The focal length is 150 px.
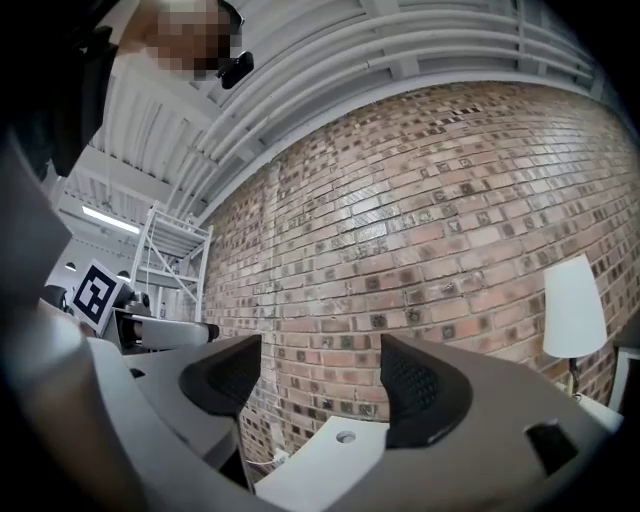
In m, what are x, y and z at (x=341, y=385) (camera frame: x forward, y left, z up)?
(0.428, -0.067, -0.443)

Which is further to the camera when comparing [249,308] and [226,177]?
[226,177]

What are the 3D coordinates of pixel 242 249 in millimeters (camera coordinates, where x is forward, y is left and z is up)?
(950, 535, 50)

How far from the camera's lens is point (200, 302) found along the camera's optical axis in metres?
1.052

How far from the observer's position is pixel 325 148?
32.26 inches

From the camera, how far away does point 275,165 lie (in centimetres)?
106.7

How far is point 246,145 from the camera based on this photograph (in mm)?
1301

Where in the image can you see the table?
(320, 463)

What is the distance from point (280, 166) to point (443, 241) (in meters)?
1.125

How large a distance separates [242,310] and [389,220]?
87.1 cm

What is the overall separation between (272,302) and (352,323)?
393 millimetres

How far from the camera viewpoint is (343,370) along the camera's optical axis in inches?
17.42

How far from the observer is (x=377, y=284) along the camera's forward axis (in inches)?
18.68

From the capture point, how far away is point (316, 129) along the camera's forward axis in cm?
95.6

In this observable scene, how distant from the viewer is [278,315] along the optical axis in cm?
64.4

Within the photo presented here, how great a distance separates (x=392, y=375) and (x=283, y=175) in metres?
1.128

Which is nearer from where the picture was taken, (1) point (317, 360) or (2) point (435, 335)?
(2) point (435, 335)

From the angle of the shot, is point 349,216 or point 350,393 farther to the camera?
point 349,216
